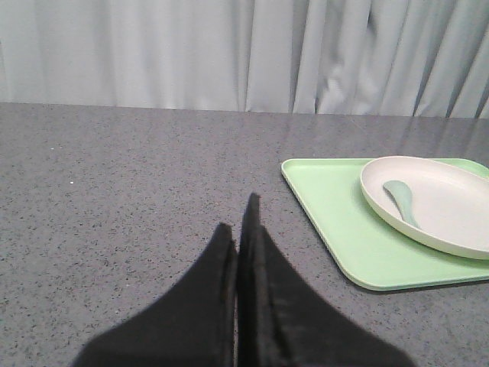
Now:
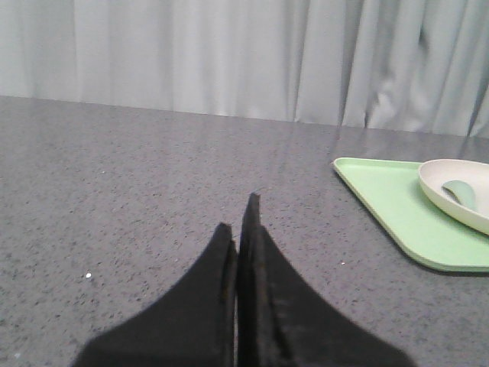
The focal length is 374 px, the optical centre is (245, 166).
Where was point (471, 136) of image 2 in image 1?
[416, 116]
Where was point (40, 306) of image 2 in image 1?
out of view
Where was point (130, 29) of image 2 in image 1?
[60, 21]
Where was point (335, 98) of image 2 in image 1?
[285, 86]
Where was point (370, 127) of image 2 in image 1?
[320, 112]
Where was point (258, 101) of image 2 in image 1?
[207, 92]
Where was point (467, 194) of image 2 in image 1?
[404, 197]
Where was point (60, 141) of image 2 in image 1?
out of view
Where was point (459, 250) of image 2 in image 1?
[393, 263]
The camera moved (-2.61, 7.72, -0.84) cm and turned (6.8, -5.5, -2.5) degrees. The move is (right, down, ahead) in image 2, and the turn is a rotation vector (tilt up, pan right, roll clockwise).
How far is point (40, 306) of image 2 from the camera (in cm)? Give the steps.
Same point in image 1: out of view, so can't triangulate
Depth ≈ 26.8 cm
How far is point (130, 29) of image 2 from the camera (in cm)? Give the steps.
Same point in image 1: (60, 21)
Lens distortion: small
Corrected for the turn = (60, 21) rotated by (-6.8, 5.5, 2.5) degrees = (114, 68)
Disparity in y = 68 − 29 = 39 px
Pixels from centre = 68 − 166 = -98 px
Depth = (focal length × move down − pixels from centre × move ahead) ÷ disparity = (374 × 7.72 − (-98) × (-0.84)) ÷ 39 = (2887.28 − 82.32) ÷ 39 = 2804.96 ÷ 39 = 71.9 cm
